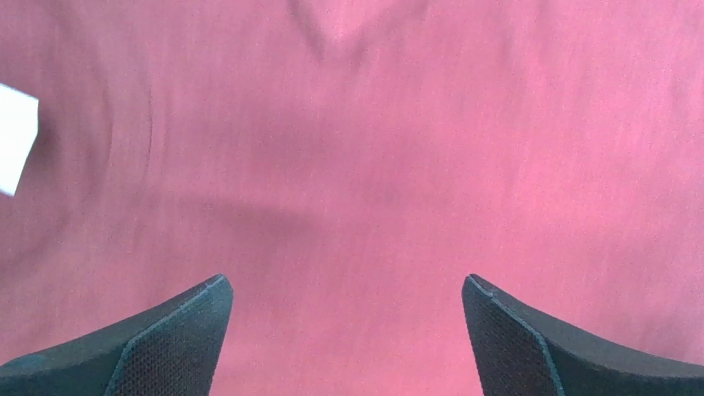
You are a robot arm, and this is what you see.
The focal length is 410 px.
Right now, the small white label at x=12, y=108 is 7.1 in from the gripper tips.
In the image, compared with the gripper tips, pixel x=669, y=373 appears lower.
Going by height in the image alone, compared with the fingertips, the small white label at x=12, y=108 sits higher.
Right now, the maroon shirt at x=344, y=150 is 4.4 in from the gripper tips.
